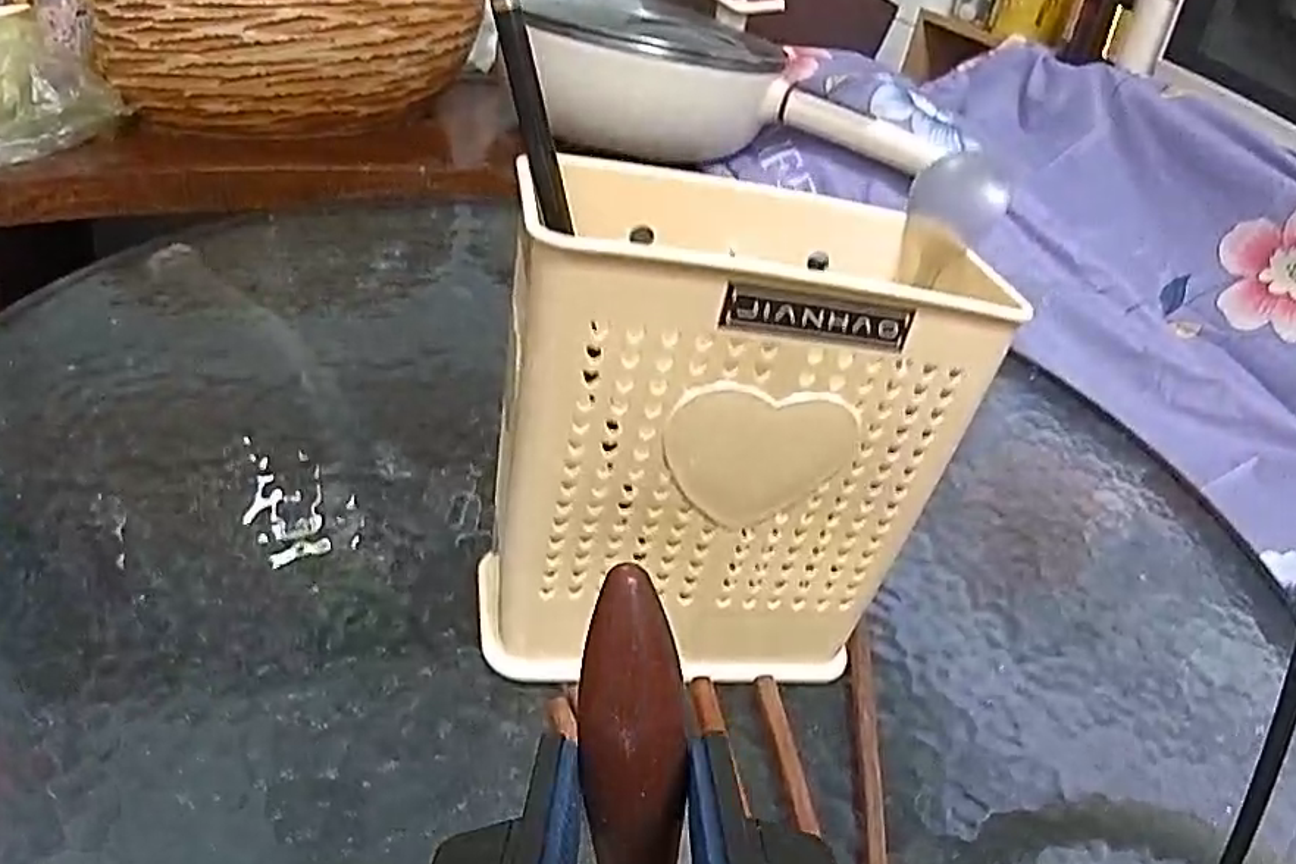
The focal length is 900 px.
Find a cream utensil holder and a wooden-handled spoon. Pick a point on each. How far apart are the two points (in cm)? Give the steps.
Cream utensil holder: pixel (744, 420), depth: about 24.1 cm
Wooden-handled spoon: pixel (632, 756), depth: about 11.4 cm
Gap across the image: about 6.5 cm
Depth gap = 24.1 - 11.4 = 12.7 cm
Straight-line distance = sqrt(gap across the image^2 + depth gap^2) = sqrt(6.5^2 + 12.7^2) = 14.3 cm
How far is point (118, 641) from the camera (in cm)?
27.1
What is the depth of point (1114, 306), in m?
0.75
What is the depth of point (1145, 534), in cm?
46.9
